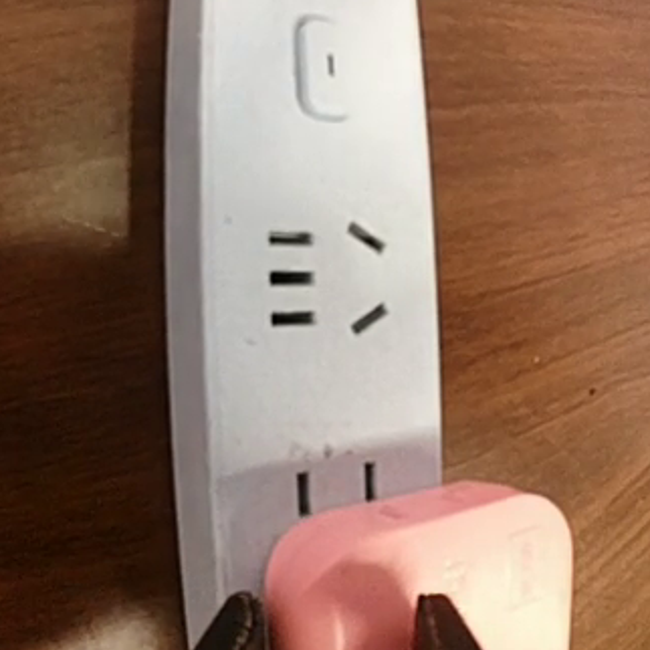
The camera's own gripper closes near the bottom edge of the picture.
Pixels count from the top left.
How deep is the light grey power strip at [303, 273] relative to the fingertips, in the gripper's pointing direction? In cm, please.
3.5 cm.
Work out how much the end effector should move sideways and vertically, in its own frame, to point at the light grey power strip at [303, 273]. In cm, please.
Left: 0.6 cm; up: 4.2 cm.
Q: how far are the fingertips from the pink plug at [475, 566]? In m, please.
0.024 m.
